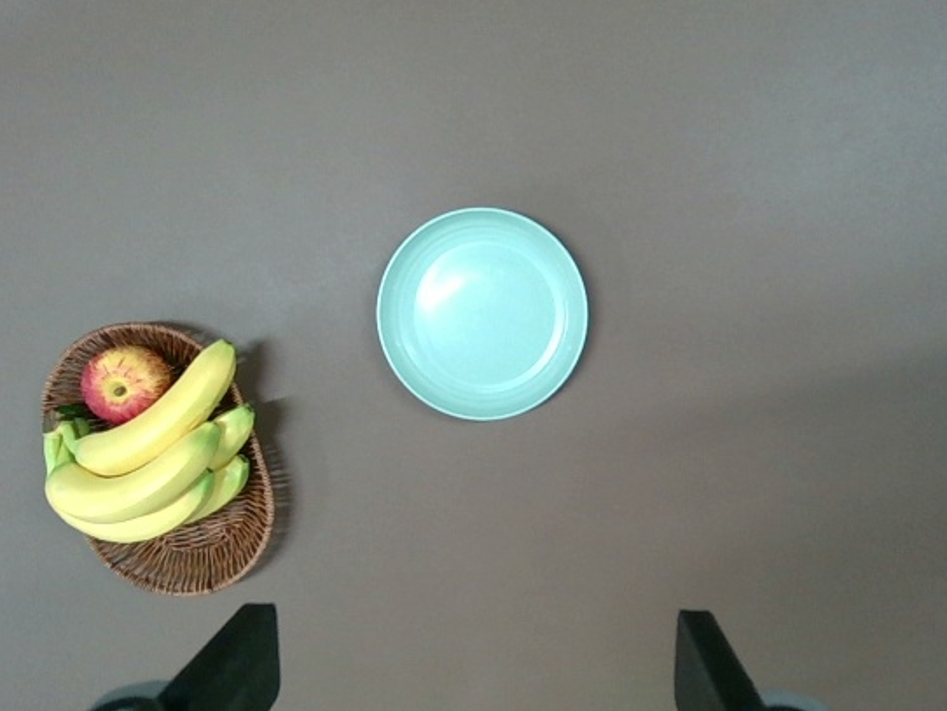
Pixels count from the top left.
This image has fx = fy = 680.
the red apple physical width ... 7.4 centimetres
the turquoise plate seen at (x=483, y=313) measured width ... 19.7 centimetres
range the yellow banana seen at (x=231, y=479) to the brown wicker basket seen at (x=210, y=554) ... 11.0 centimetres
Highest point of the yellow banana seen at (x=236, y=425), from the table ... 6.5 centimetres
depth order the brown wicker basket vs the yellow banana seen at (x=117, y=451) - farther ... The brown wicker basket
